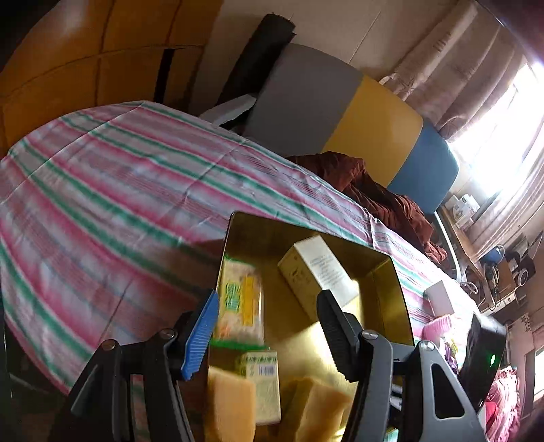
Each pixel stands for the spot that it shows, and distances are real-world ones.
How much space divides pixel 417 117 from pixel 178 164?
3.498 ft

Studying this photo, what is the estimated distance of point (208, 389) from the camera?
0.124 meters

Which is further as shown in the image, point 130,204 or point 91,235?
point 130,204

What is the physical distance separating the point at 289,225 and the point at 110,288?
0.772ft

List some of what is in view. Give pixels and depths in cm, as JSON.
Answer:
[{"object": "tablecloth", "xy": [101, 211], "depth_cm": 23.0}, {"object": "small white box", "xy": [440, 299], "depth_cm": 36.7}, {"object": "grey-yellow-blue sofa", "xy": [367, 125], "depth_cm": 77.6}, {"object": "white carton", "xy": [318, 272], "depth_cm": 23.8}, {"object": "rice-cracker packet", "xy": [239, 295], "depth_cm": 21.9}, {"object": "small green box", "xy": [263, 384], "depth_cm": 15.6}]

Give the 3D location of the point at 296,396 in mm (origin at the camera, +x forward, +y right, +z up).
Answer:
(166, 30, -162)

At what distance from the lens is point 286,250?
0.301 m

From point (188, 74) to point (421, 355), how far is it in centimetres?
138.2

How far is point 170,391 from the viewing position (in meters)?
0.046

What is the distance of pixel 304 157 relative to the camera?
585 mm

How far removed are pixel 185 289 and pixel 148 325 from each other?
0.061 meters

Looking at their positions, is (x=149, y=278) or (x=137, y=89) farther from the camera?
(x=137, y=89)

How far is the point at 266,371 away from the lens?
16.4cm

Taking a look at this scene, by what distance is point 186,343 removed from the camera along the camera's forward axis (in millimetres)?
70

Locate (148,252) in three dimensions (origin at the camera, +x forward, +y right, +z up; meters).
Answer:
(0.230, -0.148, -0.018)

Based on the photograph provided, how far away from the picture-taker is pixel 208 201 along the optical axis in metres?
0.316

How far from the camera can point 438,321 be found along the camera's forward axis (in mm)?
303

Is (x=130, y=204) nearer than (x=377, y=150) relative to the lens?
Yes
